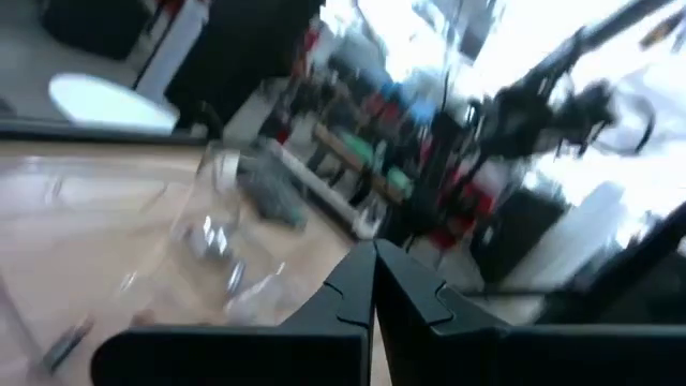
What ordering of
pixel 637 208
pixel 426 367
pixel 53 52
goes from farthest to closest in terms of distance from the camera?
pixel 637 208 → pixel 53 52 → pixel 426 367

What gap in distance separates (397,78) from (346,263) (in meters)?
5.03

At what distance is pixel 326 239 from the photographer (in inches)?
26.11

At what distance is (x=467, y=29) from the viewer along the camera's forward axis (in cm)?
453.6

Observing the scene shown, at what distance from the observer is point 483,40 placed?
14.786 ft

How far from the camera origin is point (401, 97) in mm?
4767

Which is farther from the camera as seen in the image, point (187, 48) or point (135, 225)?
point (187, 48)

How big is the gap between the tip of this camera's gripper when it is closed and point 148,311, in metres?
0.26

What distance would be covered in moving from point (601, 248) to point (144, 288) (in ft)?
15.25

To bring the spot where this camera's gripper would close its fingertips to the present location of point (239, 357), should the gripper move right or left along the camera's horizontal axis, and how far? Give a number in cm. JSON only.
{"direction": "left", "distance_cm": 2.1}

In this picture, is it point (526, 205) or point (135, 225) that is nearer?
point (135, 225)

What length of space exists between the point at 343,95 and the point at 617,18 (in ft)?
10.66

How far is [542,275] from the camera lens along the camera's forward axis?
159.52 inches

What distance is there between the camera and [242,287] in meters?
0.39

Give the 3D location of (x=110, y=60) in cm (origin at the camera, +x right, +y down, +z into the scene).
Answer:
(-220.5, -127.6, 323.2)

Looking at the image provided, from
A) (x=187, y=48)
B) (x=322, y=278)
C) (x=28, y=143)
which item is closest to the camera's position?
(x=28, y=143)

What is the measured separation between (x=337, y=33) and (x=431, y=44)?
1312 mm

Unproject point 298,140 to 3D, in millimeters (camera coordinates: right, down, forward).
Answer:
(-643, -760, 4796)

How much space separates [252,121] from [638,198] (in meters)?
4.51

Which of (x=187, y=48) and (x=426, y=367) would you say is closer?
(x=426, y=367)

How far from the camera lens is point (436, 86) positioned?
4660 mm

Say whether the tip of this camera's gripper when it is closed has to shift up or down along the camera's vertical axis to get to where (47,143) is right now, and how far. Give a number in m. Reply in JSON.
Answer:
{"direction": "up", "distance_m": 0.076}

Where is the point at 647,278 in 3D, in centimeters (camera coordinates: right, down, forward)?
(58.0, 15.7, 65.7)

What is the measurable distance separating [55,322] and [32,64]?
2958mm

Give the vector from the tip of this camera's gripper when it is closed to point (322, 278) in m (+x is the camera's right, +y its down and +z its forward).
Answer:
(-0.045, 0.105, 0.416)

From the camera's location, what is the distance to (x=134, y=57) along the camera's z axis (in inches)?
140.43

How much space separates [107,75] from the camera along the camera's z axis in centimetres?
293.7
